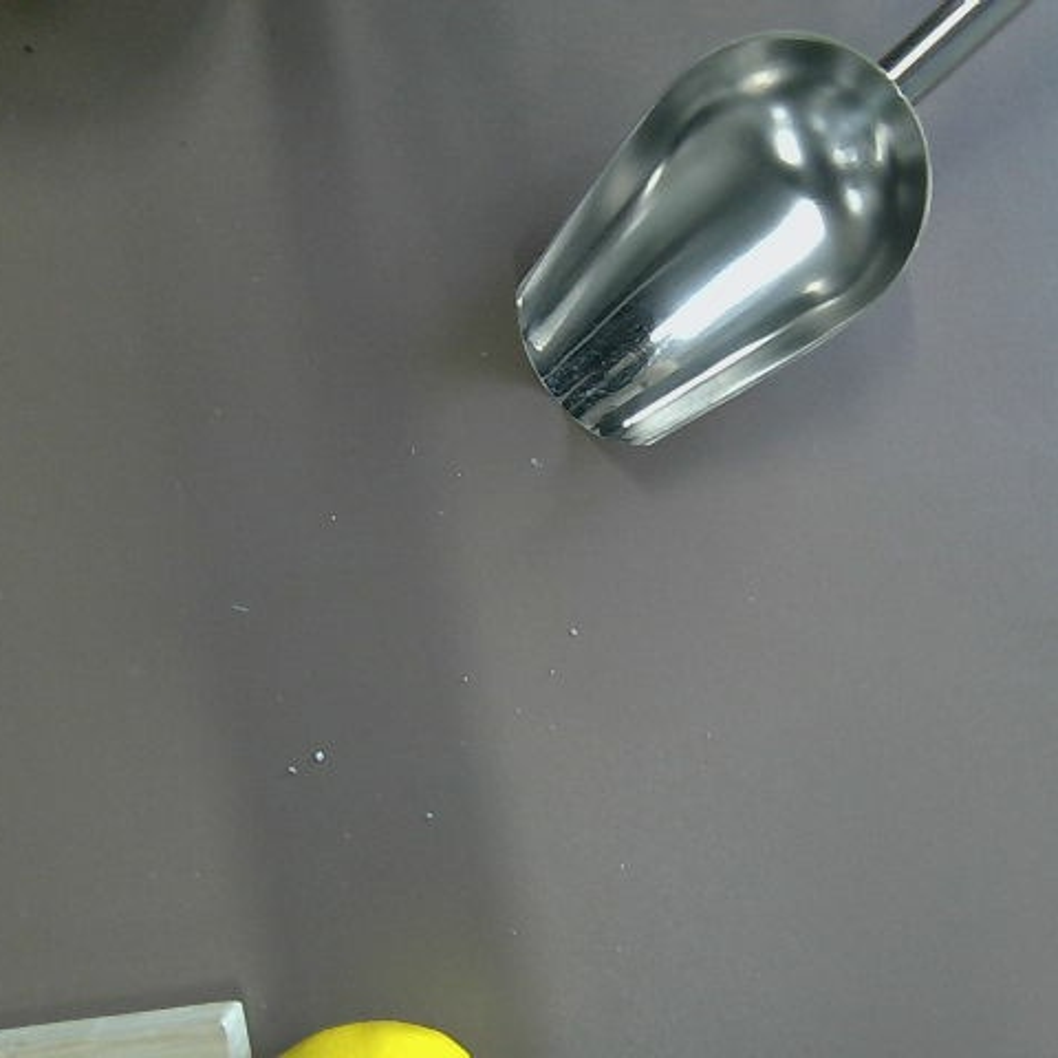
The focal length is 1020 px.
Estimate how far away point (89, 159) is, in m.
0.367
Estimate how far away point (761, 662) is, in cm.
37.0
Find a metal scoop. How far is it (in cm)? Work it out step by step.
Position in the image: (739, 232)
Endpoints: (673, 84), (881, 291)
Apparent size = sqrt((881 - 673)^2 + (291 - 84)^2) = 293 px
True size: about 9.5 cm
Distance = focal length * true size / apparent size = 1020 * 9.5 / 293 = 33.1 cm
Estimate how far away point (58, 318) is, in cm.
36.8
